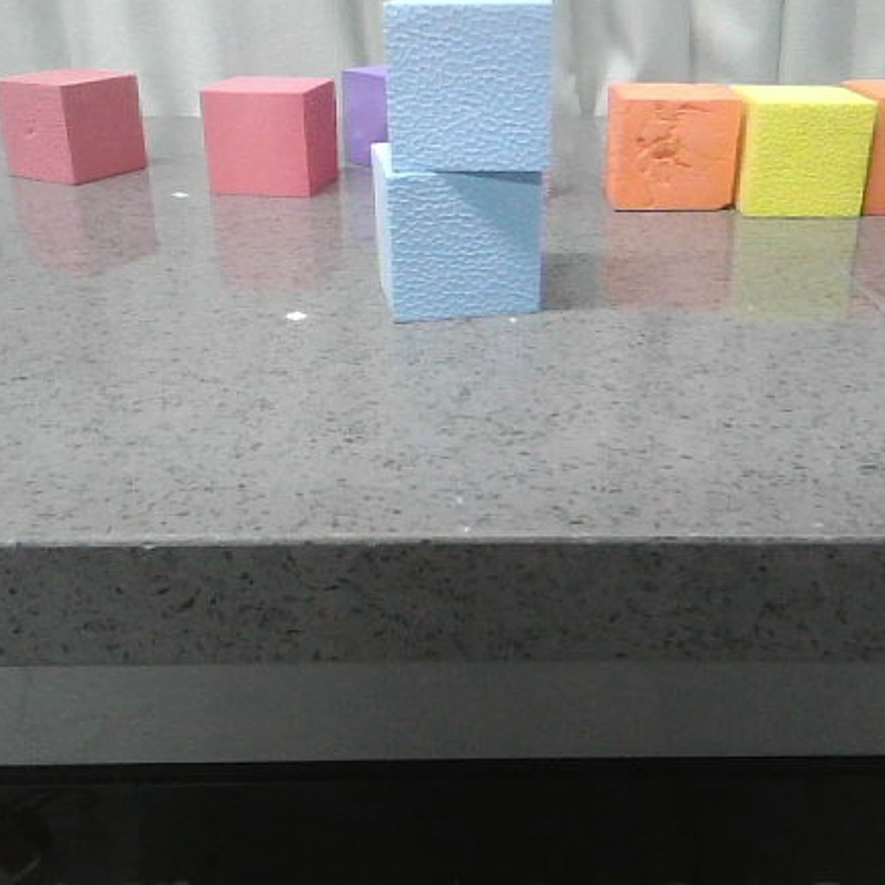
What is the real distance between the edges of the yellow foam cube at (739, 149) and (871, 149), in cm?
6.7
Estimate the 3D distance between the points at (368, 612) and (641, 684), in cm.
8.8
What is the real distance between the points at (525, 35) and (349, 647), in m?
0.216
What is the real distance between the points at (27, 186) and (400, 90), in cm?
37.1
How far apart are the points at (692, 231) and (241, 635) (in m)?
0.368
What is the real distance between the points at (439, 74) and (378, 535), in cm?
18.2
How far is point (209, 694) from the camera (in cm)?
29.6
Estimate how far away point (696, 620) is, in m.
0.264
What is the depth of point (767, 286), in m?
0.544
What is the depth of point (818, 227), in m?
0.531
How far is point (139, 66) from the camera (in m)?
0.837
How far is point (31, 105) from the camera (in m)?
0.606
